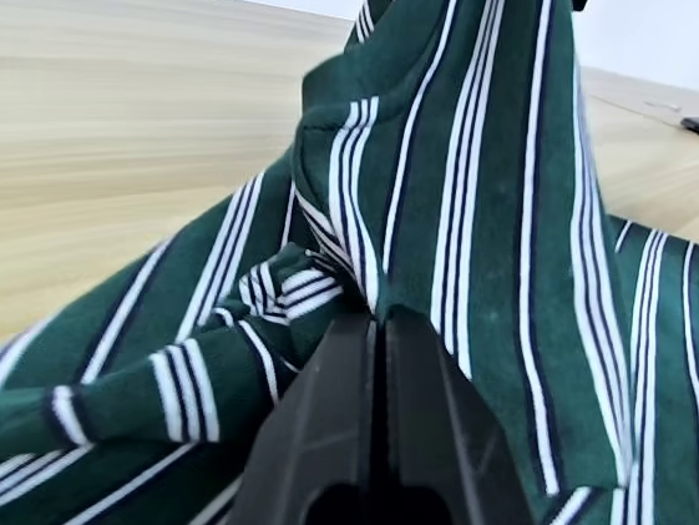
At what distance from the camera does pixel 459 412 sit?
5.9 centimetres

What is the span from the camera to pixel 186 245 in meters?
0.14

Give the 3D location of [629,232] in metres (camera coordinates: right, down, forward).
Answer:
(0.180, -0.019, 0.234)

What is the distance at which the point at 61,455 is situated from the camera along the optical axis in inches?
3.30

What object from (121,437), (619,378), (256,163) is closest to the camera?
(121,437)

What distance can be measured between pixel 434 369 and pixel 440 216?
78mm

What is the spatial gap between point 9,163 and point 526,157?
22.8 cm

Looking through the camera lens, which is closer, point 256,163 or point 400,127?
point 400,127

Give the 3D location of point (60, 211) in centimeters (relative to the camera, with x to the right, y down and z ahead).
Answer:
(-12.1, -2.1, 16.7)

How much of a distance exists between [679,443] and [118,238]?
0.23m

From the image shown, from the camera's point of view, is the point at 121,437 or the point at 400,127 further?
the point at 400,127

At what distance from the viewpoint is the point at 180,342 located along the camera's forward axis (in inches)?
4.21

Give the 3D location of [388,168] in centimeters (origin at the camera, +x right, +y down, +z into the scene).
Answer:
(1.5, -3.5, 14.1)

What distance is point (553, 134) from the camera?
0.435ft

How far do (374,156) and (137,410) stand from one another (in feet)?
0.36

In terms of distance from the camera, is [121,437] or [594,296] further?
[594,296]

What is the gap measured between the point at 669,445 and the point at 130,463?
0.555ft

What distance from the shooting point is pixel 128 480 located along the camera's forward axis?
8.2 cm

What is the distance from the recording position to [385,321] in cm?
9.0

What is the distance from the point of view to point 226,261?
13.8cm

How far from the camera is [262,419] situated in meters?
0.09

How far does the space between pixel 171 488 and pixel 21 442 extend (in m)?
0.03

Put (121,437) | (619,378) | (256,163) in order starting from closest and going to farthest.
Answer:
(121,437), (619,378), (256,163)
